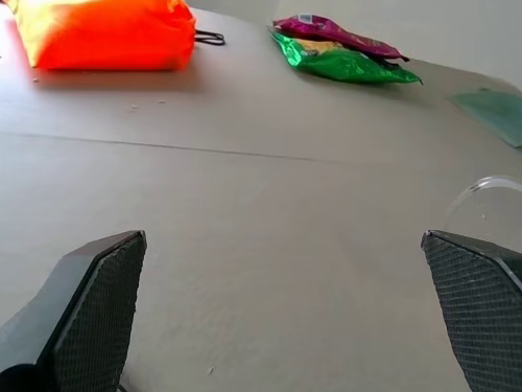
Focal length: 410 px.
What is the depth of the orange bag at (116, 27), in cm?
37.3
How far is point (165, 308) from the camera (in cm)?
18.7
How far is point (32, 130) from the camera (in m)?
0.265
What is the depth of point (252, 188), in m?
0.283
